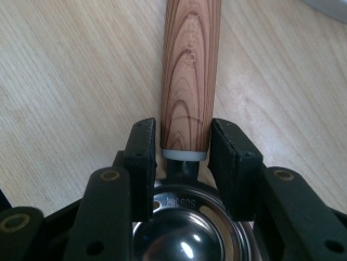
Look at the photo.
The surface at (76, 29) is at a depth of 11cm.
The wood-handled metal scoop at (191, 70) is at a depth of 9cm.
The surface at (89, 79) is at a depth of 11cm.
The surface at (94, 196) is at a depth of 6cm.
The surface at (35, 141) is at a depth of 12cm.
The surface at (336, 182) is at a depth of 12cm.
